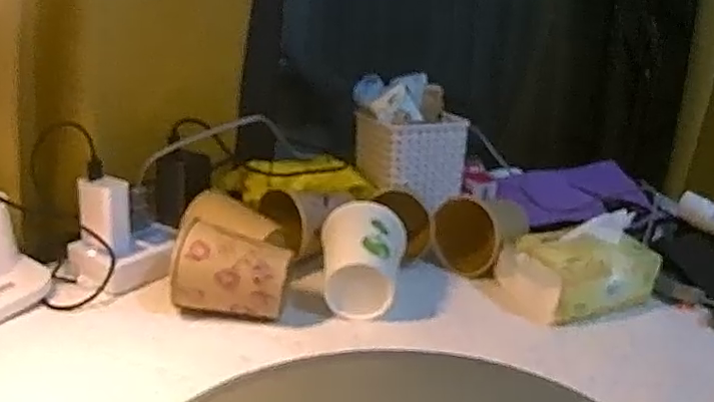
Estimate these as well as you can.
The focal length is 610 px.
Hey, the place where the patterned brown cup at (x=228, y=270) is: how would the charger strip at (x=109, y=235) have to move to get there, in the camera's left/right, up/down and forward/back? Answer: 11.9 cm to the right, 2.8 cm down and 4.5 cm back.
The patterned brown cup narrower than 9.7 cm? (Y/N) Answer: Y.
